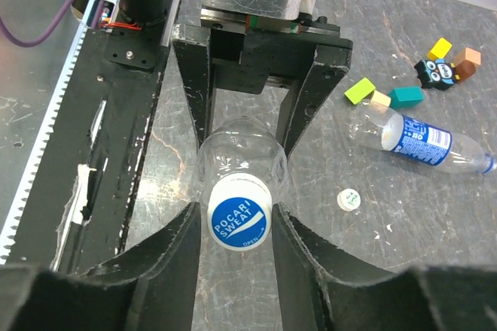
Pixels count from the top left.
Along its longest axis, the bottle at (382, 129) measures 23.8 cm.
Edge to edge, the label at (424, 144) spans 5.2 cm.
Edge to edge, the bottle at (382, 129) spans 5.2 cm.
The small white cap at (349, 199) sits 45.0 cm from the camera.
